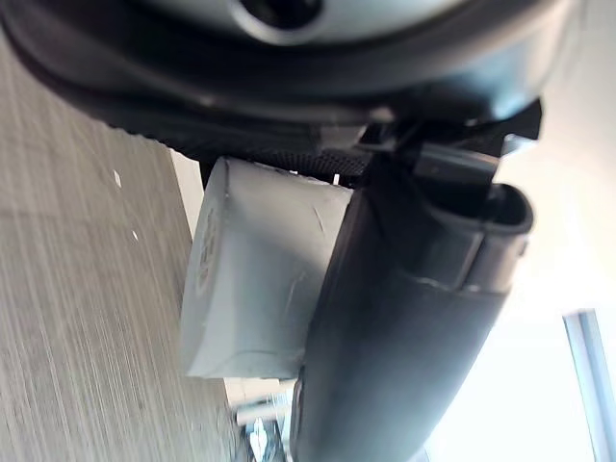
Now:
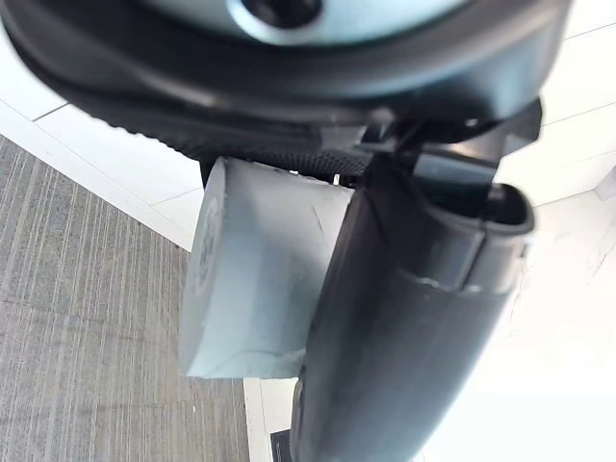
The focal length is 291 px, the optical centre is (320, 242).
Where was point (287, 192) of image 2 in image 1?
moved
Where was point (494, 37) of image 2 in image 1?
on the gripper
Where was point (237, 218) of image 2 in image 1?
moved
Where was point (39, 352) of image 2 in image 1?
out of view
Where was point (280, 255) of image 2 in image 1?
moved
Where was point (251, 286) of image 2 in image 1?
moved
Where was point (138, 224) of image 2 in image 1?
hidden
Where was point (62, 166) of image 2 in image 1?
out of view
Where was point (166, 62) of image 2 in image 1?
on the gripper
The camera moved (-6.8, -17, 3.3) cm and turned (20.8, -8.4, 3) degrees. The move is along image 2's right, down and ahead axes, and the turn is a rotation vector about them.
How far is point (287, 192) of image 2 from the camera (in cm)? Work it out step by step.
Match in image 1: it moved, so can't triangulate
Estimated depth ≈ 8.7 cm
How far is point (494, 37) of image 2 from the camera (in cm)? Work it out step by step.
Match in image 1: it moves with the camera, so can't triangulate
Estimated depth ≈ 3.9 cm
